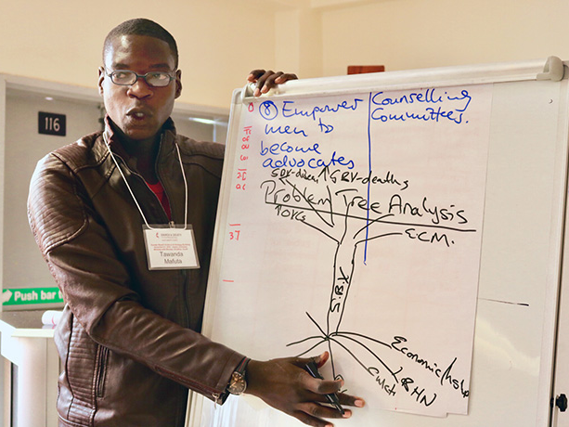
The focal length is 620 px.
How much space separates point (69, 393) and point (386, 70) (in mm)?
2899

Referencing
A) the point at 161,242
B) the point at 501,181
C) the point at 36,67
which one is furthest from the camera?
the point at 36,67

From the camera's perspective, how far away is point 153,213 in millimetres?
1449

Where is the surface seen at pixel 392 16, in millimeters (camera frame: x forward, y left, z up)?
(3835, -671, 1230)

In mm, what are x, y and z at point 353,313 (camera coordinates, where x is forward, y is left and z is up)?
(1292, -144, -210)

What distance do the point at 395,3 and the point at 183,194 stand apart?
2.78 metres

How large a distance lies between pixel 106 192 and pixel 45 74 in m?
2.03

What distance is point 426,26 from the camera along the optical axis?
370cm

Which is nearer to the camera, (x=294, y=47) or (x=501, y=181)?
(x=501, y=181)

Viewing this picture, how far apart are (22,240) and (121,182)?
2.16m

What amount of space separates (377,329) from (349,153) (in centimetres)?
39

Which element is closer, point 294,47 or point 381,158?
point 381,158

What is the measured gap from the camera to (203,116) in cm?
399

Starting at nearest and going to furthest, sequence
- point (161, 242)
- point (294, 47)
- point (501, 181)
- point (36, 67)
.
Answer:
point (501, 181) < point (161, 242) < point (36, 67) < point (294, 47)

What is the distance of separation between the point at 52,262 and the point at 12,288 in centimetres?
216

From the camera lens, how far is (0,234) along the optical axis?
301 cm

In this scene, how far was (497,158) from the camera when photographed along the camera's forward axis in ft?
3.93

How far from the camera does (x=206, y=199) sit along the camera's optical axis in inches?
62.0

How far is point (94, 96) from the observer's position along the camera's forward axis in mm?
3385

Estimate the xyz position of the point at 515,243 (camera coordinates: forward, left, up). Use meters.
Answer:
(1.15, -0.43, -0.06)

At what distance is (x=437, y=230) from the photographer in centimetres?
123

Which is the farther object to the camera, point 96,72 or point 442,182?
point 96,72

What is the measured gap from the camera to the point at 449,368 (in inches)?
46.1
